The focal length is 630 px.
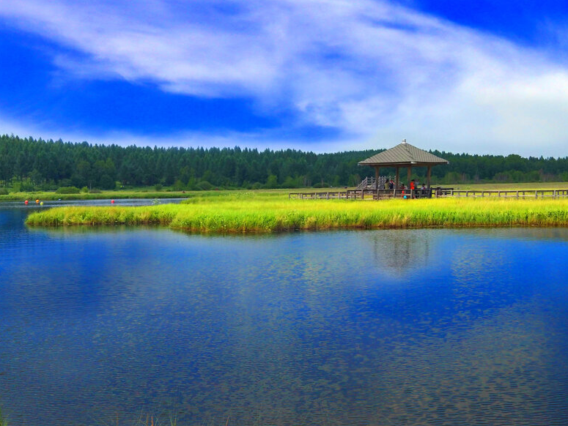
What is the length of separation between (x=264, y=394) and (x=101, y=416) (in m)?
2.23

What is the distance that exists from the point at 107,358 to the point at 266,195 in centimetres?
6472

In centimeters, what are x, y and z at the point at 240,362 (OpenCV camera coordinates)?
(-72, 249, 1026)

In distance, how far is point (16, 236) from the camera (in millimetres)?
34520

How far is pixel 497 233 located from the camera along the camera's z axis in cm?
3193

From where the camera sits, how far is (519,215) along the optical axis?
36903mm

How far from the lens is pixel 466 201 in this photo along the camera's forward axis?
45.2m

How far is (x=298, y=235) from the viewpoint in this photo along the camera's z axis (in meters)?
32.8

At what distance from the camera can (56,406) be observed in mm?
8201

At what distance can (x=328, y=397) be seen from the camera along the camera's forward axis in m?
8.55

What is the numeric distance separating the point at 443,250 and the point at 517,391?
652 inches

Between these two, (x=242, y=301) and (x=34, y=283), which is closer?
(x=242, y=301)

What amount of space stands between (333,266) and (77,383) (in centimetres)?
1277

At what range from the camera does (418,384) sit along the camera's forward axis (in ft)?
29.8

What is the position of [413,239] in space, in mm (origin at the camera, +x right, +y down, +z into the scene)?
(6064, 1268, 29286)

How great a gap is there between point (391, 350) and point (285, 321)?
2.97m

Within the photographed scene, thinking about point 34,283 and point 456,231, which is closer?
point 34,283

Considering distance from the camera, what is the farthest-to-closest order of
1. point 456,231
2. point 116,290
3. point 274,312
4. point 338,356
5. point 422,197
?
point 422,197 > point 456,231 > point 116,290 > point 274,312 > point 338,356

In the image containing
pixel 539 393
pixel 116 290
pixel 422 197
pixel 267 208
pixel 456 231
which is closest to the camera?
pixel 539 393

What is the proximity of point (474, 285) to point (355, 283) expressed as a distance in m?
3.22

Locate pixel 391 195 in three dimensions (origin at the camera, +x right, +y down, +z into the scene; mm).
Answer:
(9346, -1466, 54913)

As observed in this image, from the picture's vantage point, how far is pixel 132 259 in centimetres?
2438

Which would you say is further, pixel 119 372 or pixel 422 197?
pixel 422 197
